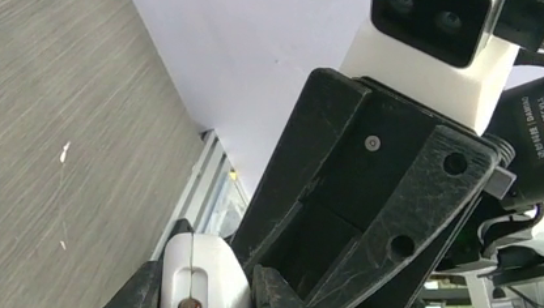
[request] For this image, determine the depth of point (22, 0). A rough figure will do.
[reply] 51 cm.
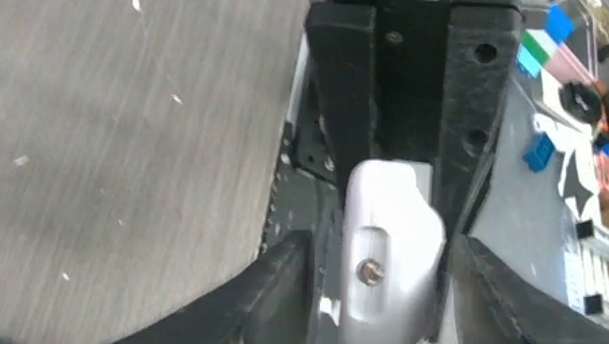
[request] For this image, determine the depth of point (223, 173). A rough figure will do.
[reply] 48 cm.
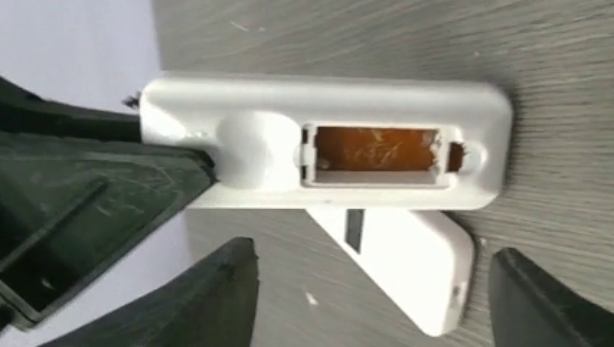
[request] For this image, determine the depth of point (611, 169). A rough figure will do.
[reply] 19 cm.
